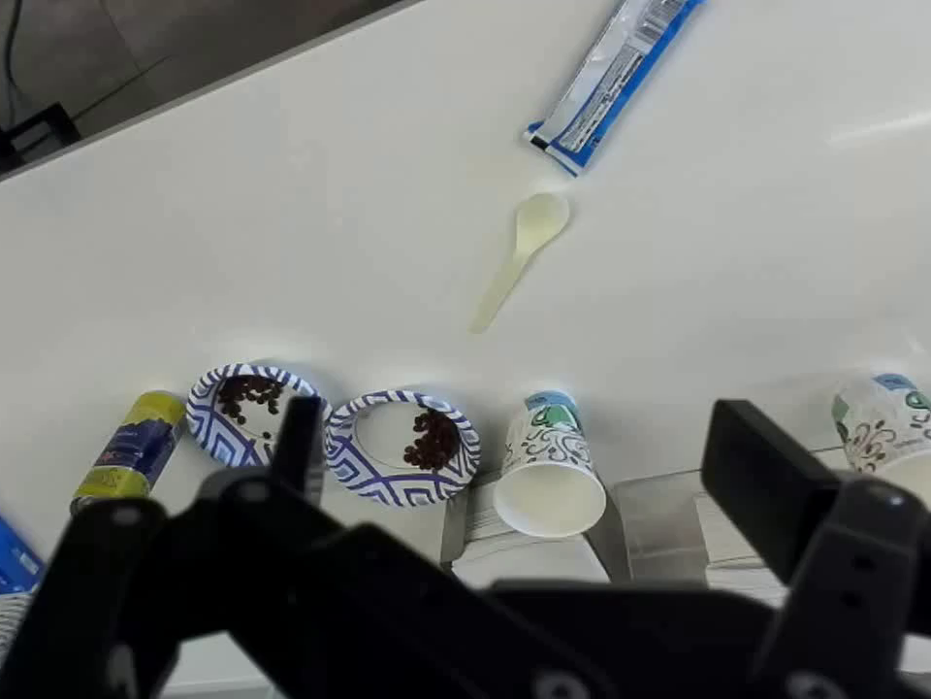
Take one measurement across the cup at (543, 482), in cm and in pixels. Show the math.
Real size ≈ 10.9 cm
Edges: (520, 411), (562, 536)
Size in the image = √((562 − 520)² + (536 − 411)²) = 132 px
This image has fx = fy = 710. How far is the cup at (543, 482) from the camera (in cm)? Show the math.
Depth = focal length × real size ÷ size in the image = 710 × 10.9 ÷ 132 = 58.6 cm
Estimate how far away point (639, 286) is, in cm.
57.0
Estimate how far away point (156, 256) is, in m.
0.63
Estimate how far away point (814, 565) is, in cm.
9.1
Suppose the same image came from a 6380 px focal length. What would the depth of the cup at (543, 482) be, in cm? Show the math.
Depth = focal length × real size ÷ size in the image = 6380 × 10.9 ÷ 132 = 526.8 cm
